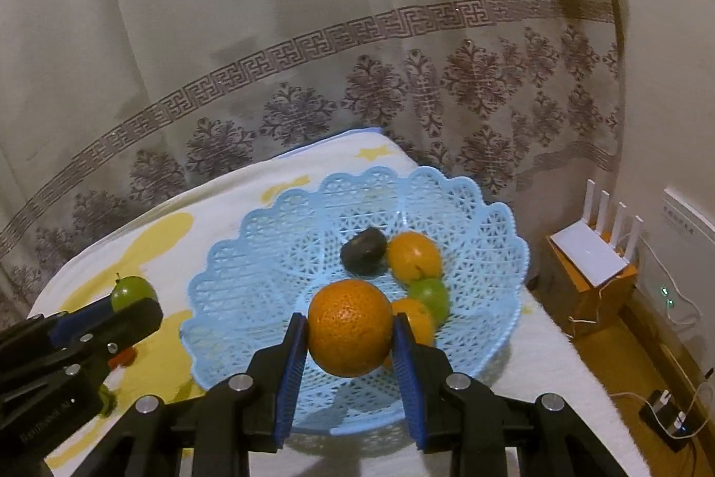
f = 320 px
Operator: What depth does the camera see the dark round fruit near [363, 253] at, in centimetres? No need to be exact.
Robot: Close to 24 centimetres.
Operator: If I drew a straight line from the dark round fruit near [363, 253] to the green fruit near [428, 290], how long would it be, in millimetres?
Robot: Around 66 millimetres.
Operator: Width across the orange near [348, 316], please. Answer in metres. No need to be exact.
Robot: About 0.03 metres, judging by the image.
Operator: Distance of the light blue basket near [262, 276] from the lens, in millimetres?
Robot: Roughly 249 millimetres.
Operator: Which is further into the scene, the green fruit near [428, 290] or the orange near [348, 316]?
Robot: The farther one is the green fruit.
